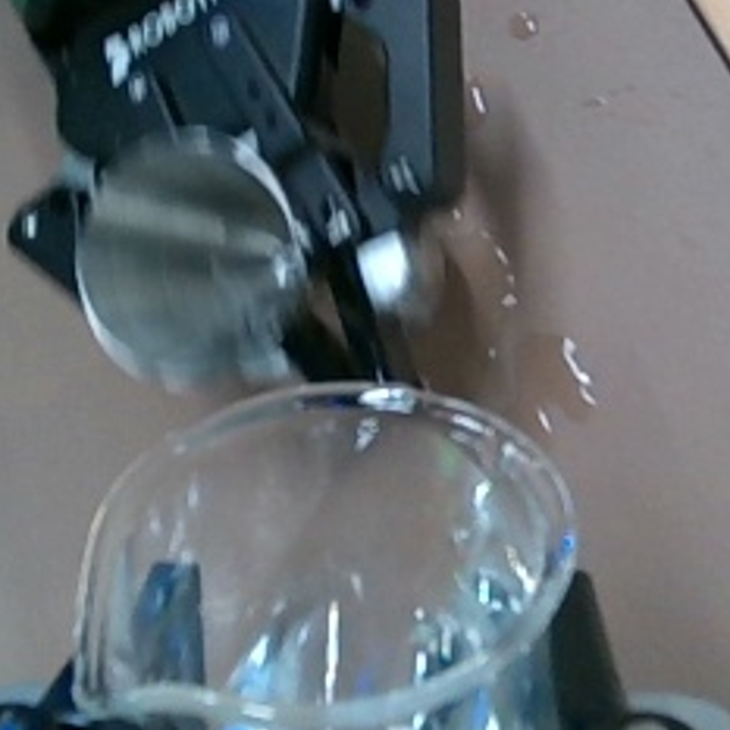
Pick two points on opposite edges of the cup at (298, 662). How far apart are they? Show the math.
Actual span ≈ 5.1 cm
Opposite edges: (76, 662), (546, 662)
Apparent span = 546 - 76 = 470 px
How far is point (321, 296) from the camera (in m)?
0.256
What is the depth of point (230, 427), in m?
0.168
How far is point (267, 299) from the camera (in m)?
0.240
